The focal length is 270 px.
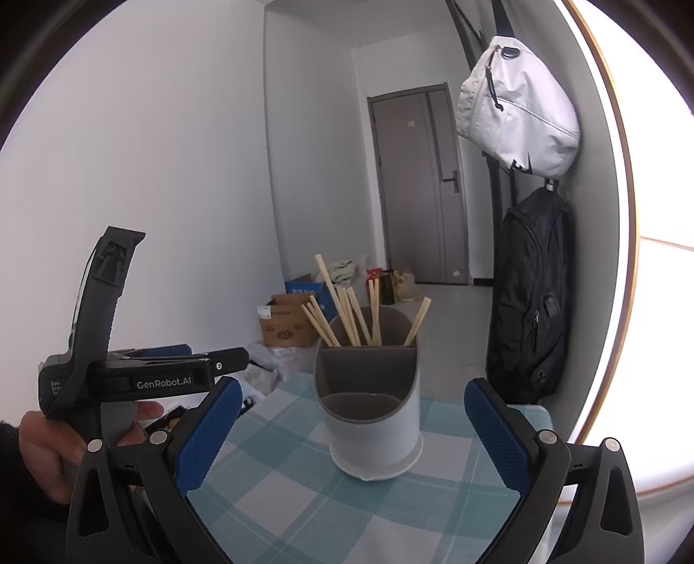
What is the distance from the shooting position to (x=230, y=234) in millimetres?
1146

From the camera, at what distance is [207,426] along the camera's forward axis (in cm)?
7.4

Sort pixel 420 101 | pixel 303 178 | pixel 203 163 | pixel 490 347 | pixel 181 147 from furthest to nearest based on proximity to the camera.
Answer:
pixel 420 101 → pixel 303 178 → pixel 203 163 → pixel 181 147 → pixel 490 347

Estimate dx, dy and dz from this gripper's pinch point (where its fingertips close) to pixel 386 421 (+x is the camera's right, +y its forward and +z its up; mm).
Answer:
(27, 94, -73)

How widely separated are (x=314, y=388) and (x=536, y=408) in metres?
0.320

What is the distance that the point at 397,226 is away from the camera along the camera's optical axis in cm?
259.7

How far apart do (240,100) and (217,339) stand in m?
1.254

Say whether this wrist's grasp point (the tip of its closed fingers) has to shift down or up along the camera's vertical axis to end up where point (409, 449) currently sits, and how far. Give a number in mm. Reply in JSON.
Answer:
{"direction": "down", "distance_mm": 128}

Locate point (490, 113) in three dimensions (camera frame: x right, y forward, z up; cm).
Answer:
(21.8, 31.2, 30.2)

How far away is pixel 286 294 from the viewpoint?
1372 millimetres

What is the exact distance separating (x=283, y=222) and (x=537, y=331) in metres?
1.423

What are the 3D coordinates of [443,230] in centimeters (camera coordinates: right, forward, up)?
(83.3, 239.1, 66.7)

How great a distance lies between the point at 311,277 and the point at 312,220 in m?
0.396

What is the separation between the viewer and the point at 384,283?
81.71 inches

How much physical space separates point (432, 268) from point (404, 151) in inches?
47.41

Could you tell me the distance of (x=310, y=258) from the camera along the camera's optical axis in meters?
1.760

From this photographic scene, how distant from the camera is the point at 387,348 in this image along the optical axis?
0.273m

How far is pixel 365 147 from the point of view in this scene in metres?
2.363

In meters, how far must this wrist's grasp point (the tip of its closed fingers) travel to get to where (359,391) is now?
0.176

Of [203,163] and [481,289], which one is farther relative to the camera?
[481,289]

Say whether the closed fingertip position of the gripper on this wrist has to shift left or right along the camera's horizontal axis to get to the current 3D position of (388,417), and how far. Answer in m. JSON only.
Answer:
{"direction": "right", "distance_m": 0.029}

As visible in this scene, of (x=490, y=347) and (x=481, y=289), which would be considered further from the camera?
(x=481, y=289)

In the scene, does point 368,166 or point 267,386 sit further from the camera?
point 368,166

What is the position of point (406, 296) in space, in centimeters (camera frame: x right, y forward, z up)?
(41.3, 215.2, 2.7)

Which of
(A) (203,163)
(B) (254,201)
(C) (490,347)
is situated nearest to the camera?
(C) (490,347)

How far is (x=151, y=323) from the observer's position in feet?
2.682

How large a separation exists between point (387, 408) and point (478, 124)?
451 mm
